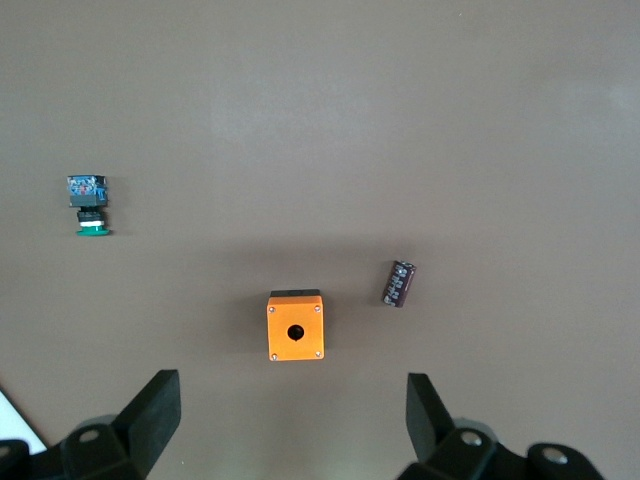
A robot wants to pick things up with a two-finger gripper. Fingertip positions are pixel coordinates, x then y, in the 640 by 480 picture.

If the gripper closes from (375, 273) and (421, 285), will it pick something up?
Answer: Yes

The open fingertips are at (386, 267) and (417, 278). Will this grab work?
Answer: Yes

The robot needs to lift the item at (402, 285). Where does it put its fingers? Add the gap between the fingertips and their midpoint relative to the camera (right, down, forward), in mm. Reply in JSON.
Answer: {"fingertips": [[382, 276], [413, 287]], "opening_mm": 48, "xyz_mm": [109, 59, 559]}

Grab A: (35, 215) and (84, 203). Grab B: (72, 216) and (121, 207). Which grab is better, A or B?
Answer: B

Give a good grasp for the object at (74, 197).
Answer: [[74, 173], [102, 237]]

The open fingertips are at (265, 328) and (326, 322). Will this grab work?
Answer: Yes

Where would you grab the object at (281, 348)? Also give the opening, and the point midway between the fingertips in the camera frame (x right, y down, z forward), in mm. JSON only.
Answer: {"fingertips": [[263, 324], [328, 322]], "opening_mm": 90, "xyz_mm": [-37, 113, 535]}

